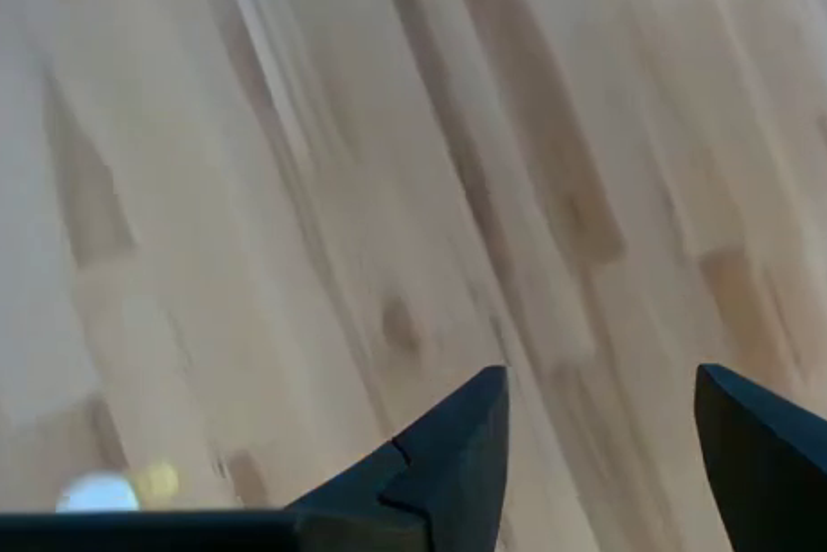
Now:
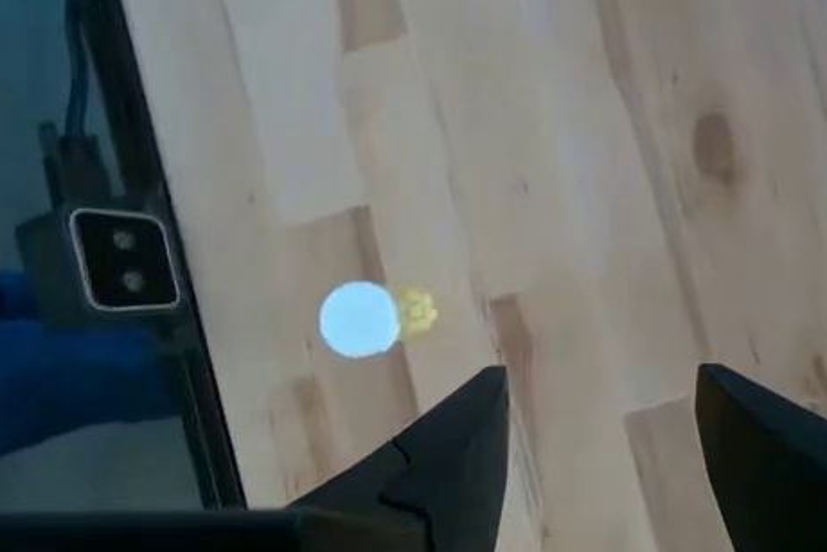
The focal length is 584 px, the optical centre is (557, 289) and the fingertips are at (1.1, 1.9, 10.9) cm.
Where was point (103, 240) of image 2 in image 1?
out of view
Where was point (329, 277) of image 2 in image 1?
[67, 468]
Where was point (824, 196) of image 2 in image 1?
[477, 353]
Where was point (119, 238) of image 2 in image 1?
out of view
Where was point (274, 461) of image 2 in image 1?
out of view
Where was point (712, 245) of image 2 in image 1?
[403, 394]
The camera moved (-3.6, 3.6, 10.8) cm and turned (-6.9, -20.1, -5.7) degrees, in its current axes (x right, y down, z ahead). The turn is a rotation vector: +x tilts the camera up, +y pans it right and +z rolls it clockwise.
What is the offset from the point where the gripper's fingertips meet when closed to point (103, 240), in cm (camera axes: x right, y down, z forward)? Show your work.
Match in image 1: out of view, so can't triangulate
Estimated depth ≈ 23.6 cm
Right of the camera ≈ -18.6 cm
Down from the camera ≈ -2.0 cm
Offset = (right, down, depth) - fingertips = (-18.6, -2.0, 23.6) - (1.1, 1.9, 10.9) = (-19.7, -3.9, 12.7) cm
Between the fingers? no
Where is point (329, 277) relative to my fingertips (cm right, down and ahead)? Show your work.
Match in image 1: (67, 468)
Lens distortion: small
Without the rotation = (67, 468) rotated by (6.9, 20.1, 5.7) degrees = (343, 337)
Shift in y = 337 - 277 = 60 px
Pixels from centre = 337 - 289 = 48 px
Depth = (focal length × move down - pixels from centre × move ahead) / shift = (584 × 3.6 - 48 × 10.8) / 60 = (2102.4 - 518.4) / 60 = 1584 / 60 = 26.4 cm
Right of the camera = (x - centre x) × depth / focal length = (329 - 557) × 26.4 / 584 = -10.3 cm
Down from the camera = (y - centre y) × depth / focal length = (277 - 289) × 26.4 / 584 = -0.5 cm
Offset = (right, down, depth) - fingertips = (-10.3, -0.5, 26.4) - (1.1, 1.9, 10.9) = (-11.4, -2.4, 15.5) cm
Between the fingers? no
